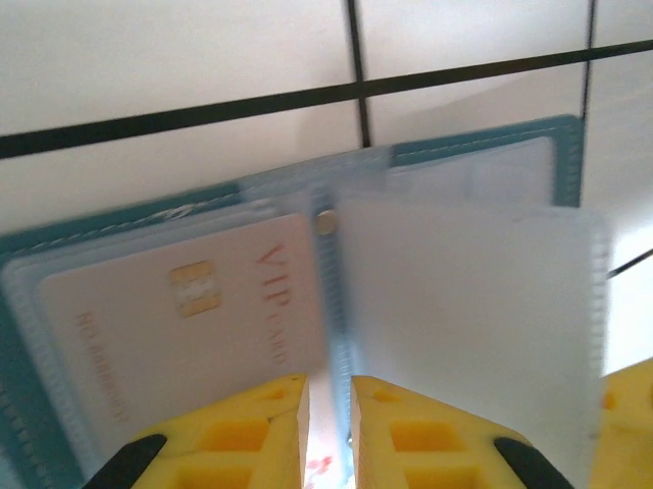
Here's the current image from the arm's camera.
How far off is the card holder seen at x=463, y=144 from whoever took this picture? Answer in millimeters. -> 123 millimeters
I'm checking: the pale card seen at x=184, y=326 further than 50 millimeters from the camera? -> yep
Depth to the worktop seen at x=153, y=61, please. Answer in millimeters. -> 79 millimeters
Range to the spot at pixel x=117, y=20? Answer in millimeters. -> 75 millimeters
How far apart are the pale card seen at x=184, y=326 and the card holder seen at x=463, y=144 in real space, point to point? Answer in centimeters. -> 9.5 centimeters
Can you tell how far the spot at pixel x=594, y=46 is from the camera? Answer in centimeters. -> 14.5 centimeters
